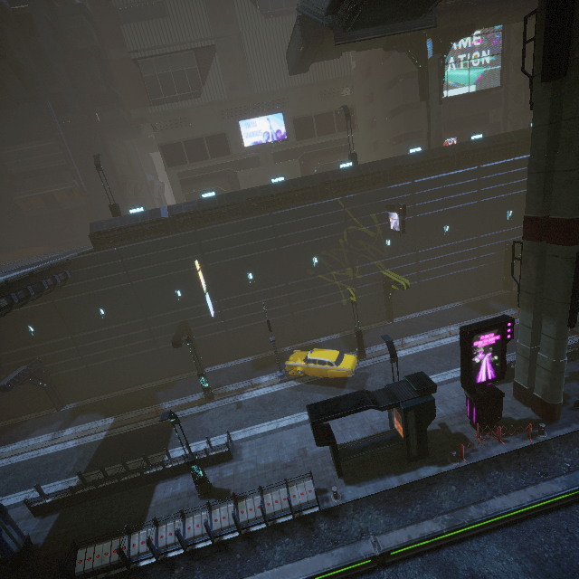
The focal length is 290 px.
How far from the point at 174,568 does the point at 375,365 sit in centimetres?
1592

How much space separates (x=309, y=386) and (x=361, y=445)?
667 cm

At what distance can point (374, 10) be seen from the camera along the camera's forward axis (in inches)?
518

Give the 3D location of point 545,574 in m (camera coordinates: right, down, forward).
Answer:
(9.18, 10.19, 10.37)

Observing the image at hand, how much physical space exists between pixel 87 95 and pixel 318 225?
32086mm

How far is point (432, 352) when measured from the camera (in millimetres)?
21594

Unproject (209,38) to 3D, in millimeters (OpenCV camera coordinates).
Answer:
(-8612, -27005, 31141)

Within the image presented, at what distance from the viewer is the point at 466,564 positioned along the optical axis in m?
11.0

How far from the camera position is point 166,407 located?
72.2ft

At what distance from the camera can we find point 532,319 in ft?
46.0

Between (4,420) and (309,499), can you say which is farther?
(4,420)

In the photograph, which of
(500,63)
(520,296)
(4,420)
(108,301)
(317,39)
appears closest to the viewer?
(520,296)

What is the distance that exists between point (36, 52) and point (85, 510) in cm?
4129

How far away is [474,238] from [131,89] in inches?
1602

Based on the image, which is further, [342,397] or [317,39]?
[317,39]

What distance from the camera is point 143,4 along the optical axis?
29750mm

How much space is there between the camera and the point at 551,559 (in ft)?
35.1

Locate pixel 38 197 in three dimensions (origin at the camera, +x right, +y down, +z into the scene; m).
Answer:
(-27.86, -10.19, 32.12)

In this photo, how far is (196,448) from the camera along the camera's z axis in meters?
17.6

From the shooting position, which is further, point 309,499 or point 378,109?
point 378,109

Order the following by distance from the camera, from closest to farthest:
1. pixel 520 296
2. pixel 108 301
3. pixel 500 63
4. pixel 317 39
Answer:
1. pixel 520 296
2. pixel 317 39
3. pixel 108 301
4. pixel 500 63

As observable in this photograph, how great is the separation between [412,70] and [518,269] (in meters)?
24.1

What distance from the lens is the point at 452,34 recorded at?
79.7 ft
